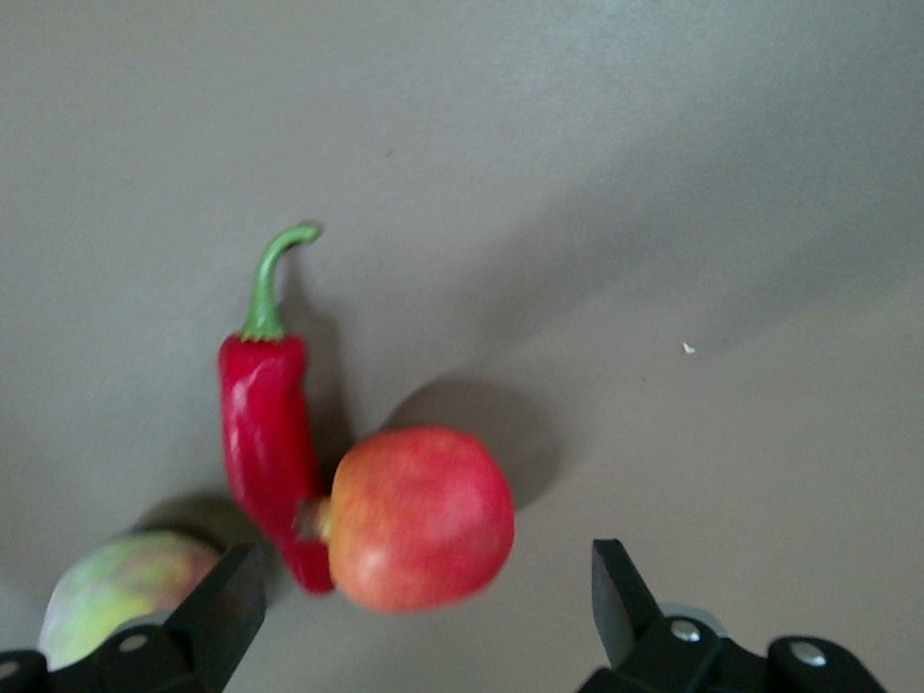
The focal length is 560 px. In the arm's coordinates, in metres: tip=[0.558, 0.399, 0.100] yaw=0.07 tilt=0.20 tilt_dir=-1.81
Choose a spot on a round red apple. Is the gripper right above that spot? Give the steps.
Round red apple: pixel (420, 517)
Going straight down, the gripper lands at: (444, 459)
Gap right in the image ≈ -0.008 m
Gap up in the image ≈ -0.014 m
Image right, in the arm's axes = (cos(yaw), sin(yaw)) = (cos(0.07), sin(0.07)) = (0.998, 0.070)
Image up, in the arm's axes = (-sin(yaw), cos(yaw)) = (-0.070, 0.998)
Move = gap right · image right + gap up · image up = -0.008 · (0.998, 0.070) + (-0.014) · (-0.070, 0.998) = (-0.007, -0.015) m
Goal = tip + move = (0.558, 0.399) + (-0.007, -0.015) = (0.551, 0.384) m
Length of the move = √((-0.007)² + (-0.015)²) = 0.017 m
Lined up (within 0.02 m)? 0.017 < 0.02, so yes
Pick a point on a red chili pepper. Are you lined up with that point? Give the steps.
Red chili pepper: pixel (267, 435)
Going straight down, the gripper lands at: (444, 459)
Gap right in the image ≈ -0.071 m
Gap up in the image ≈ 0.008 m
Image right, in the arm's axes = (cos(yaw), sin(yaw)) = (cos(0.07), sin(0.07)) = (0.998, 0.070)
Image up, in the arm's axes = (-sin(yaw), cos(yaw)) = (-0.070, 0.998)
Move = gap right · image right + gap up · image up = -0.071 · (0.998, 0.070) + 0.008 · (-0.070, 0.998) = (-0.071, 0.003) m
Goal = tip + move = (0.558, 0.399) + (-0.071, 0.003) = (0.487, 0.402) m
Length of the move = √((-0.071)² + 0.003²) = 0.071 m
Lined up (within 0.02 m)? 0.071 ≥ 0.02, so no
